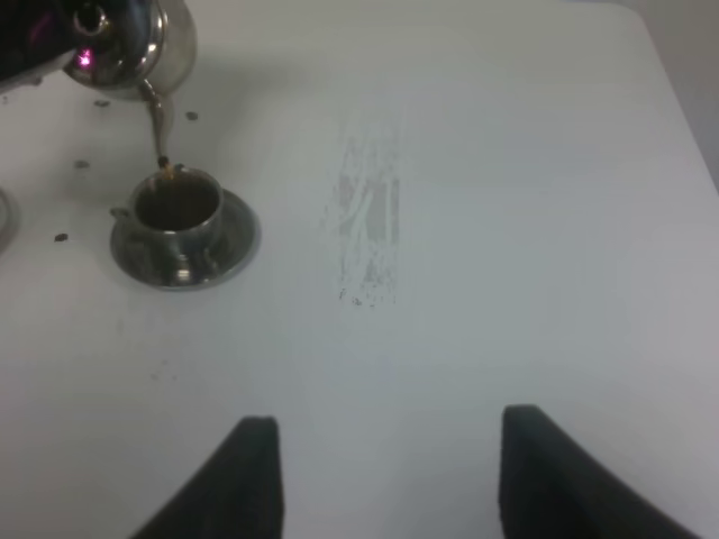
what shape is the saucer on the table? round
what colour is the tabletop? white
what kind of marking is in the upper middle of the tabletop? a patchy grey scuff
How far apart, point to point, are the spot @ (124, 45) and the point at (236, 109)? 21.3 centimetres
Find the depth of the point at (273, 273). 46.6 centimetres
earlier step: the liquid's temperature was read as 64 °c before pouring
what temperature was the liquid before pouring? 64 °c
